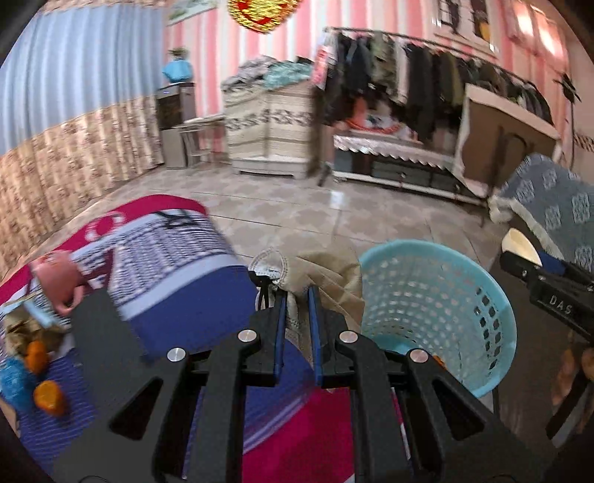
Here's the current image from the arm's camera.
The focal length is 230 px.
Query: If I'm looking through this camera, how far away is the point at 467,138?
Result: 1.13 metres
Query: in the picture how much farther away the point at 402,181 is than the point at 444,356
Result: 1.42 metres
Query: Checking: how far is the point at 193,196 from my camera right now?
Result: 1.68 metres
